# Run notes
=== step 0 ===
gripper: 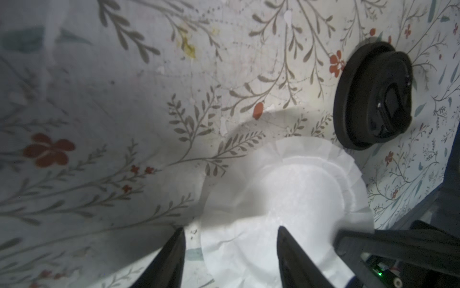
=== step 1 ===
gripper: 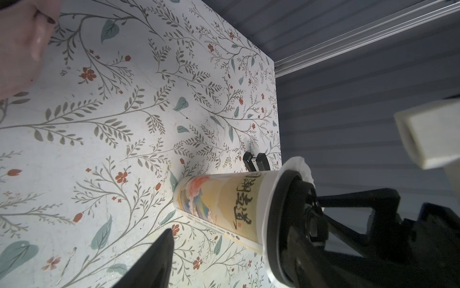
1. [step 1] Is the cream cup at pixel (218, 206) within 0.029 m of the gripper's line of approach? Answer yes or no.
No
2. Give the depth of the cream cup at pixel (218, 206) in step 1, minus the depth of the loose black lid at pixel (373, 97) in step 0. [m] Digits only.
0.048
